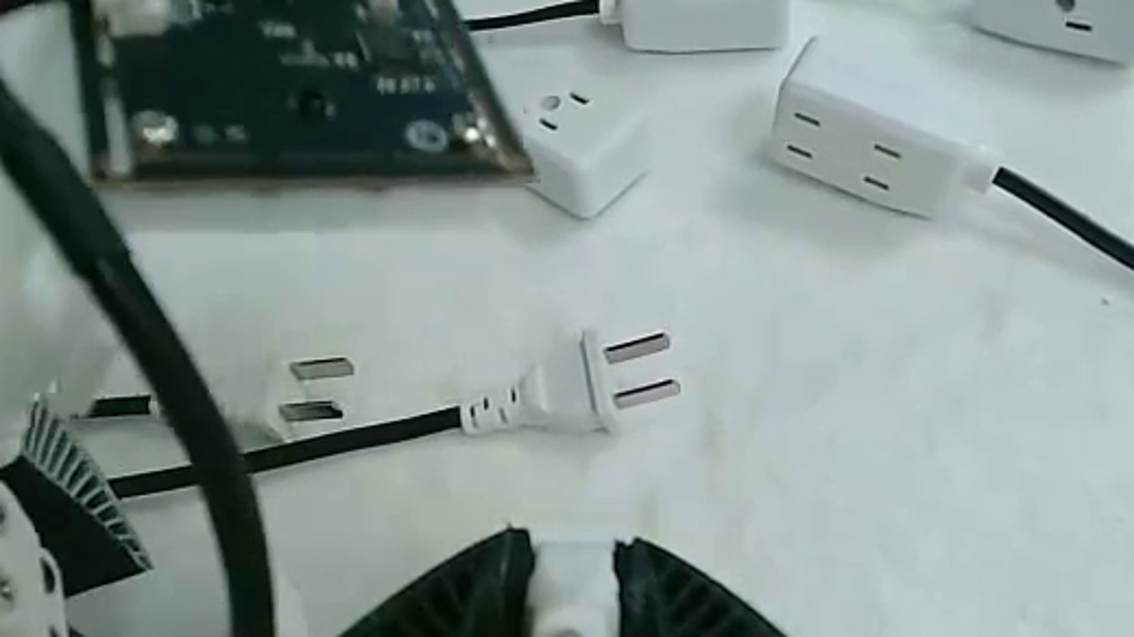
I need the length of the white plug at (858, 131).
0.054 m
